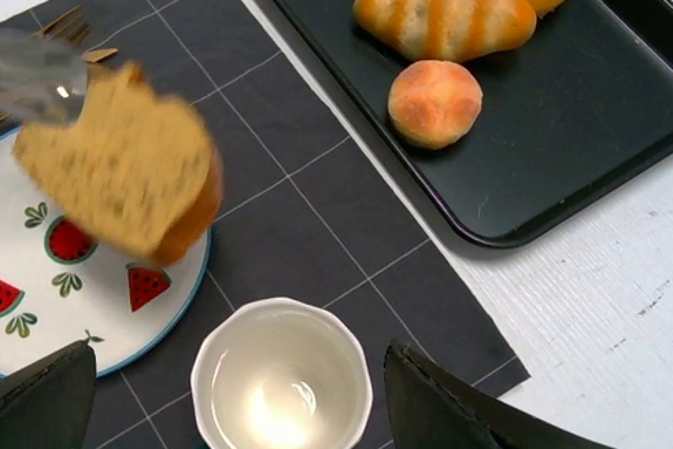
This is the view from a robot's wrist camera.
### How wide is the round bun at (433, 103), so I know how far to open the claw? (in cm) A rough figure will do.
6 cm

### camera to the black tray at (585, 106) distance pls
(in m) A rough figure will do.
0.40 m

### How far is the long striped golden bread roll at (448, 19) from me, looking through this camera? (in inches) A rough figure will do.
15 in

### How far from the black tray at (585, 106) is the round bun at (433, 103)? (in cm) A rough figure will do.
13 cm

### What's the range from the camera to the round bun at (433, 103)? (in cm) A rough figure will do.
37 cm

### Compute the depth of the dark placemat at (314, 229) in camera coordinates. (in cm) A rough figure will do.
38 cm

